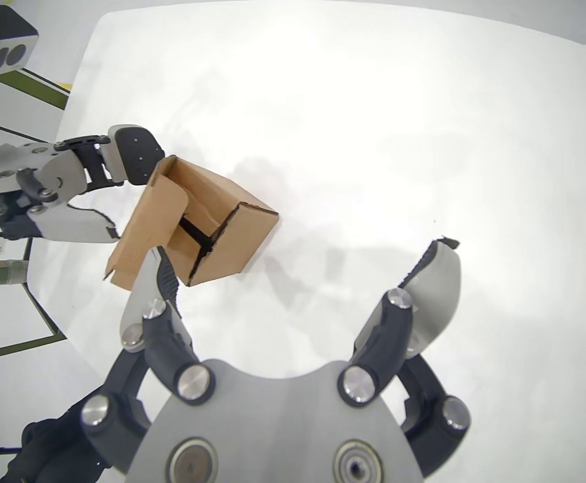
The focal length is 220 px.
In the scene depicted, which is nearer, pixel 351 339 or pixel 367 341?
pixel 367 341

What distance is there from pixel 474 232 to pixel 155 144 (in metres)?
0.30

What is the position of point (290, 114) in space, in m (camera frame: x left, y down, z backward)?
(-0.004, -0.123, -0.232)

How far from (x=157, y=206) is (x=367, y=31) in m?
0.26

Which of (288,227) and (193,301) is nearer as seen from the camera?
(288,227)

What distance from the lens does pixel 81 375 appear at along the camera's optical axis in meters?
1.20

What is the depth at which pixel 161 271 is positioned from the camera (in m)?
0.10

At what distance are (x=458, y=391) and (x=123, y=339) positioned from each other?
0.25 m

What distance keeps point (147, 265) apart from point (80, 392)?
75.93 inches

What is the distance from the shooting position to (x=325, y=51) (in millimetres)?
221

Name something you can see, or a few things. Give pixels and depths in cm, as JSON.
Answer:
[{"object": "carton", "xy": [228, 233], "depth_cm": 17.3}]

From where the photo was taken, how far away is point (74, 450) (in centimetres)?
58.8

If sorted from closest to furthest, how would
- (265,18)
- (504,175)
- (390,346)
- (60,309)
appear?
1. (390,346)
2. (504,175)
3. (265,18)
4. (60,309)

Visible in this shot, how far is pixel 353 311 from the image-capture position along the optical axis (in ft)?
0.68

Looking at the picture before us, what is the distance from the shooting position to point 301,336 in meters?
0.22

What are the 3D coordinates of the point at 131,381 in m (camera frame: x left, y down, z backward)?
(0.052, 0.051, -0.070)

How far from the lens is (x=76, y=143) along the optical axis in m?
0.18

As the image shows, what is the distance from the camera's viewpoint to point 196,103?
0.28 meters
